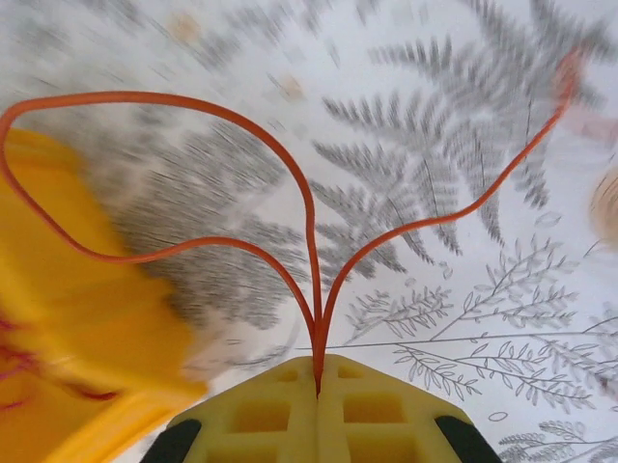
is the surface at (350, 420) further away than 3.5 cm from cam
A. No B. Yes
B
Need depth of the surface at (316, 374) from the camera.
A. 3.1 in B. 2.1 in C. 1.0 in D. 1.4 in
A
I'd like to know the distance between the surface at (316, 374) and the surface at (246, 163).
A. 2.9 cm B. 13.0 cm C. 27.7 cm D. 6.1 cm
B
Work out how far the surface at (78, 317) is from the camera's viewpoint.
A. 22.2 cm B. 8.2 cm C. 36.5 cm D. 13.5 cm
D
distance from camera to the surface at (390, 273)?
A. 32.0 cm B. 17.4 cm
B
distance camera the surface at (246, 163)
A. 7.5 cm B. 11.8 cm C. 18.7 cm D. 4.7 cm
C
